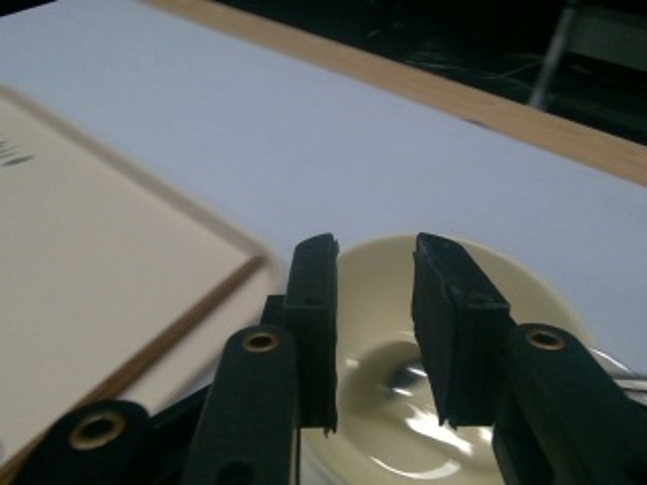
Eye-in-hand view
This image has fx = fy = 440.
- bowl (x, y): (x=524, y=294)
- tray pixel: (x=39, y=251)
